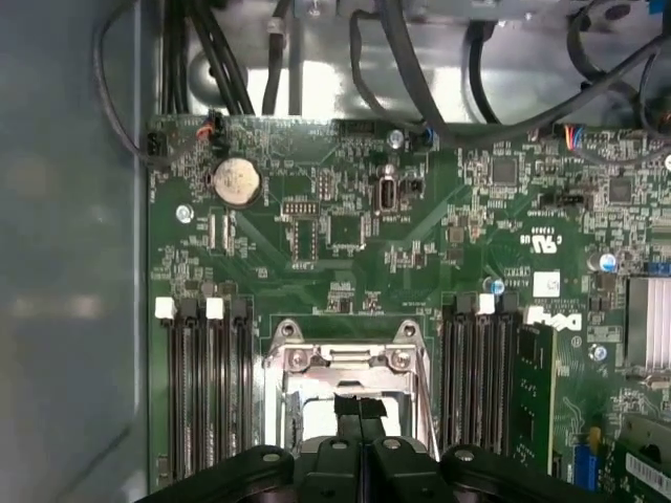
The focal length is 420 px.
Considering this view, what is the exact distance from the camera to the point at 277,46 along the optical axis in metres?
0.202

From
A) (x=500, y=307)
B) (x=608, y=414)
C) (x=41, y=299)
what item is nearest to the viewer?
(x=41, y=299)

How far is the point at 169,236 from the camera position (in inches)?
7.37

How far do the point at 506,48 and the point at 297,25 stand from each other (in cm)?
10.6

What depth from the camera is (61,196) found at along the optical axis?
12.6 centimetres

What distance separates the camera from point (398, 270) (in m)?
0.194

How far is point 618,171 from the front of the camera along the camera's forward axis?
0.199m

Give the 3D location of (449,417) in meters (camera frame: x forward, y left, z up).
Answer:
(0.196, -0.055, -0.076)

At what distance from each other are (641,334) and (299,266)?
0.535 ft

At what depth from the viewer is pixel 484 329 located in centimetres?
19.2

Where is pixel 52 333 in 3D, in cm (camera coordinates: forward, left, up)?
(12.2, 8.4, -2.3)

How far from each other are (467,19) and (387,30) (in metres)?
0.107

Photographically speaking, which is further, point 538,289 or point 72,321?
point 538,289

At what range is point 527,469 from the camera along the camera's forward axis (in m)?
0.103

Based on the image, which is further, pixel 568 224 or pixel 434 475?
pixel 568 224

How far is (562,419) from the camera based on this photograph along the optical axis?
0.661 feet

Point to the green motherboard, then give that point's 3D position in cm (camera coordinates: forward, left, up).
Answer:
[346,231], at (19.2, -0.6, 1.2)

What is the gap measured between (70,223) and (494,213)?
6.81 inches
